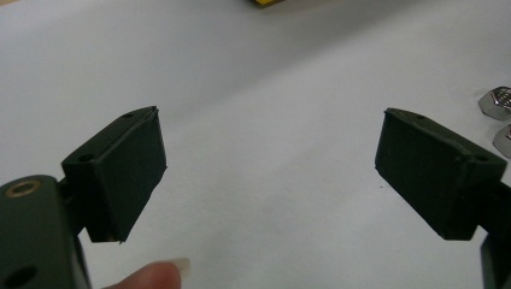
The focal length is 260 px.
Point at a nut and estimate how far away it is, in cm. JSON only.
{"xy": [495, 100], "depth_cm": 18.1}
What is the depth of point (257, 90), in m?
0.209
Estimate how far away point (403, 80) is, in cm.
21.0
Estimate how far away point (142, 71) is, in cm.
22.4
